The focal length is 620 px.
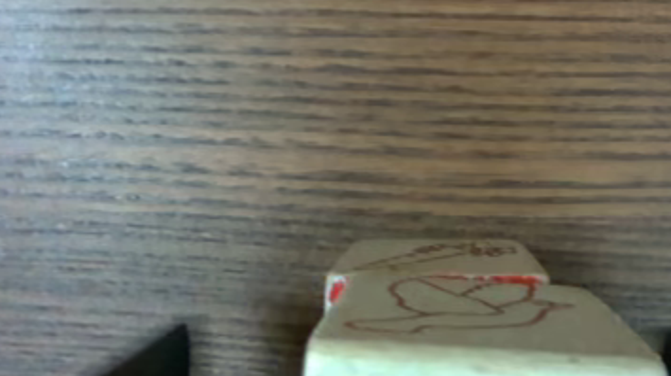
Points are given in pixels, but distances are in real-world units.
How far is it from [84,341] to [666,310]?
0.347 feet

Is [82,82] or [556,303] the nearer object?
[556,303]

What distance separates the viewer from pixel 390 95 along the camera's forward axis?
0.110m

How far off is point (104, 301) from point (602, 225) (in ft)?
0.301

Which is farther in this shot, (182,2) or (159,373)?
(182,2)

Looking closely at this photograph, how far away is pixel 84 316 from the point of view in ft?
0.403

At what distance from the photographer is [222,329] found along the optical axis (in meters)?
0.118

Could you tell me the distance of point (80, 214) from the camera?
122mm

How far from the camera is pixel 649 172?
10.3cm

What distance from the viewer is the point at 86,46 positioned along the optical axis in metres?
0.120

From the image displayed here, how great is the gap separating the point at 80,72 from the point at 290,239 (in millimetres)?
50

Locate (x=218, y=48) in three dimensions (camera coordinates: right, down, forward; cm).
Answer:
(-2.1, -2.6, 11.5)

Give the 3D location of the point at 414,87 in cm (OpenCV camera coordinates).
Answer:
(1.5, -1.8, 10.9)

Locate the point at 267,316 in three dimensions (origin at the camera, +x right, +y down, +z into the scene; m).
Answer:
(-0.012, 0.023, 0.116)

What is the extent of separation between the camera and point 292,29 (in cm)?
11.2

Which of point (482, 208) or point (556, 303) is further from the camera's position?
point (482, 208)

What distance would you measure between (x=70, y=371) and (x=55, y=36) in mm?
62

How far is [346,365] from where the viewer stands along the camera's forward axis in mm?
66

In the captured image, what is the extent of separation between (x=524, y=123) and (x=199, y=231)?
6.2 centimetres

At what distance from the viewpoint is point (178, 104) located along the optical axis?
0.384 feet

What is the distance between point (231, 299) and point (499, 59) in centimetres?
6.5
